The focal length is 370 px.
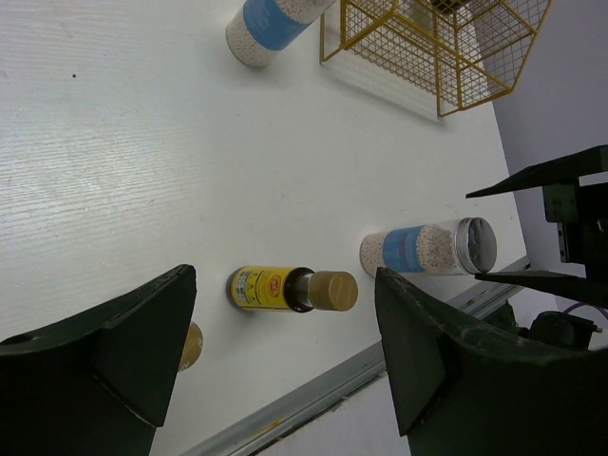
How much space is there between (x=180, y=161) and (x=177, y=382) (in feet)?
0.68

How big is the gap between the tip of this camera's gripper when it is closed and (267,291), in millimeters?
167

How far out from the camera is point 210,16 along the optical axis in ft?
1.29

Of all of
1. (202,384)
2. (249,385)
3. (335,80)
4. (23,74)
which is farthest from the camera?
(335,80)

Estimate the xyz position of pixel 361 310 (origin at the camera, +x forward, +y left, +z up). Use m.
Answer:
(0.472, -0.082, -0.100)

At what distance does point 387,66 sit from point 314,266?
0.33 meters

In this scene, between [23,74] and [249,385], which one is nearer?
[23,74]

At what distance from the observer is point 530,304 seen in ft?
2.37

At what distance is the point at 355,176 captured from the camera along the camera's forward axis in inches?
19.38

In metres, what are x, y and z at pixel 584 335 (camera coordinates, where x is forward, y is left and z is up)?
(0.491, -0.383, -0.139)

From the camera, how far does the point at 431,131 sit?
1.975ft

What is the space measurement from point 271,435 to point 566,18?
83.5 centimetres

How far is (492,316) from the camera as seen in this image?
63.7 centimetres

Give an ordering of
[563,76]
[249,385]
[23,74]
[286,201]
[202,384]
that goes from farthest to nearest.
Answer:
1. [563,76]
2. [286,201]
3. [249,385]
4. [202,384]
5. [23,74]

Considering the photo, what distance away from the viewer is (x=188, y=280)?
0.465 feet

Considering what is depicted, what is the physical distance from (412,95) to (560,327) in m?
0.40

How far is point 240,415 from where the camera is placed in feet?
1.20

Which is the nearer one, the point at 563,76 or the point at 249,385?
the point at 249,385

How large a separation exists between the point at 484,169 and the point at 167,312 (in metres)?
0.70

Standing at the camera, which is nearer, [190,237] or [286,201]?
[190,237]

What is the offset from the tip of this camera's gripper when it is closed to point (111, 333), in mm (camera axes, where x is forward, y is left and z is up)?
(-65, 37, -7)

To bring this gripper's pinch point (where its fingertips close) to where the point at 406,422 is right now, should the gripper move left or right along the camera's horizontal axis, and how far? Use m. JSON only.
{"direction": "right", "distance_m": 0.036}

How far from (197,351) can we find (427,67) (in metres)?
0.60

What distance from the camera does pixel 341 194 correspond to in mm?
474

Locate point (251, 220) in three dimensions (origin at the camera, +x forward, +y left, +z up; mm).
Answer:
(396, 48, 11)

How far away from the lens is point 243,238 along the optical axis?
389mm

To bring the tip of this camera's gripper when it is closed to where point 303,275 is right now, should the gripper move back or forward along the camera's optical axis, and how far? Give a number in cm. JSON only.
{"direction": "forward", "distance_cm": 14.4}
